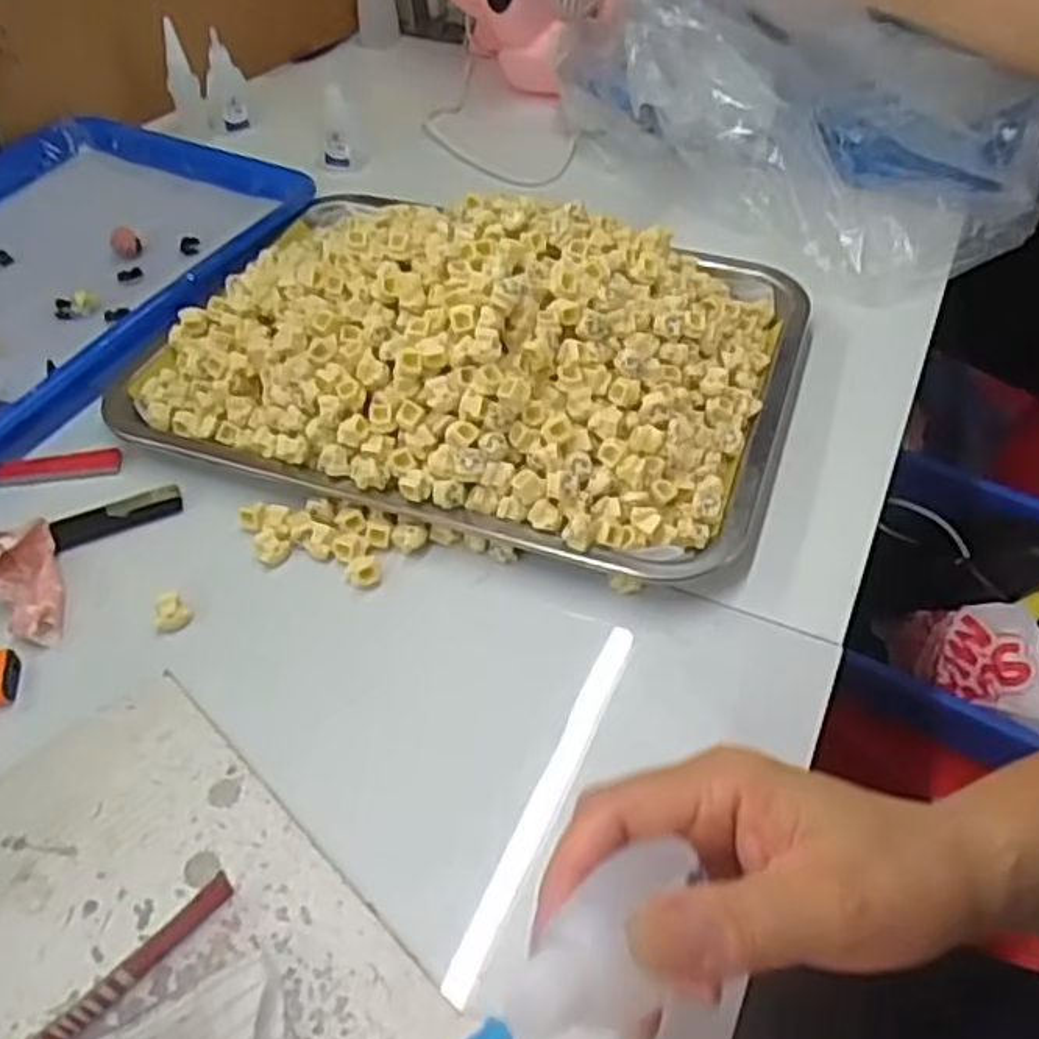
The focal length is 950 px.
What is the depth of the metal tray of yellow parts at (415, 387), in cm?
52.0
